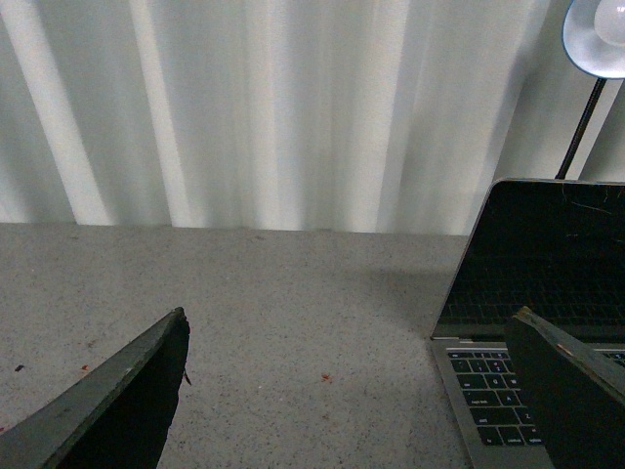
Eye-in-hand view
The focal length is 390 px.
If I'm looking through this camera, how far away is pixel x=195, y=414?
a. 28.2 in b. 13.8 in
b
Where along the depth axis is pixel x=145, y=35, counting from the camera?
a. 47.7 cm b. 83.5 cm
a
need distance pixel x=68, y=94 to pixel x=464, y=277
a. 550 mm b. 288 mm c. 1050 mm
a
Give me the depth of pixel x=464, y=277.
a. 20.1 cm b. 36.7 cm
b
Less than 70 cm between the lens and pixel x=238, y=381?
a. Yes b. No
a
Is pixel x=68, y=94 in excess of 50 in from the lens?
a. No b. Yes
a
